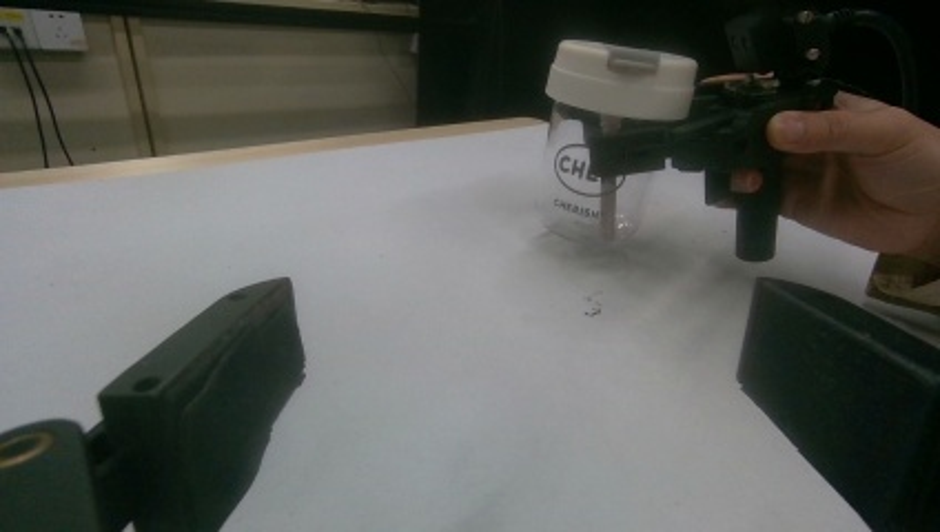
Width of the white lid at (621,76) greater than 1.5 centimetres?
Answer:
yes
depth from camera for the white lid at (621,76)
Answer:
0.25 metres
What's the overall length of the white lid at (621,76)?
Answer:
0.08 metres
